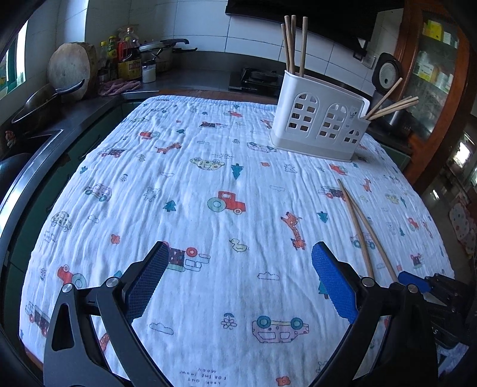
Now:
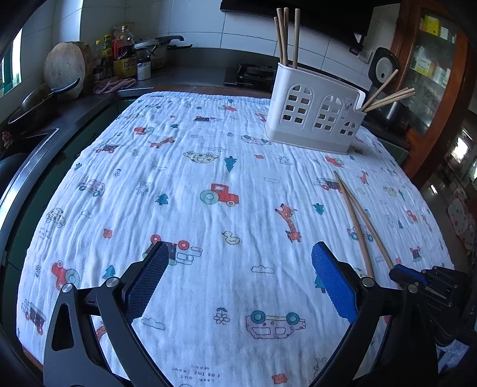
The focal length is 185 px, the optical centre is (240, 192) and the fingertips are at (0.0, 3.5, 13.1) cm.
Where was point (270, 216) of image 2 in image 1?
[276, 224]
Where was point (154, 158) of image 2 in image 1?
[161, 164]
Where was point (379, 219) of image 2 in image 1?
[381, 226]
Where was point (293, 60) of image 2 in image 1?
[300, 68]
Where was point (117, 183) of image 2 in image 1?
[124, 188]
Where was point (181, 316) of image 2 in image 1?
[189, 321]
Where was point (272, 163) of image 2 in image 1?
[277, 171]
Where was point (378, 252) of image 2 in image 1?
[379, 259]
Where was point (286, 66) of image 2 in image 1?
[292, 74]
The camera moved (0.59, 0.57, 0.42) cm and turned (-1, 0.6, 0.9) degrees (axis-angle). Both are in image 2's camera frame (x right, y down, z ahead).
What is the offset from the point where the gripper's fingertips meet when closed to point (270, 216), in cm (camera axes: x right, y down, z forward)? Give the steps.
Same point in image 1: (276, 224)
Lens distortion: small
Corrected for the turn = (276, 224) rotated by (1, -0.6, -0.9) degrees = (274, 220)
Parallax in x = 274 - 270 = 4 px, too small to triangulate
Depth by eye ≈ 21.0 cm
Right of the camera = (x - centre x) × depth / focal length = (270 - 240) × 21.0 / 185 = 3.4 cm
Down from the camera = (y - centre y) × depth / focal length = (216 - 192) × 21.0 / 185 = 2.7 cm
From the fingertips = (right, down, depth) - fingertips = (3.4, 2.7, 21.0) - (0.0, 3.5, 13.1) = (3.4, -0.8, 7.9) cm
Would closing now pinch that exact spot? no
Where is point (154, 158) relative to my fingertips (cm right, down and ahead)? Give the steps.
Same point in image 1: (161, 164)
Lens distortion: small
Corrected for the turn = (161, 164) rotated by (1, -0.6, -0.9) degrees = (158, 162)
Parallax in x = 158 - 154 = 4 px, too small to triangulate
Depth by eye ≈ 24.9 cm
Right of the camera ≈ -12.7 cm
Down from the camera ≈ -5.1 cm
From the fingertips = (right, down, depth) - fingertips = (-12.7, -5.1, 24.9) - (0.0, 3.5, 13.1) = (-12.7, -8.6, 11.8) cm
Would closing now pinch that exact spot? no
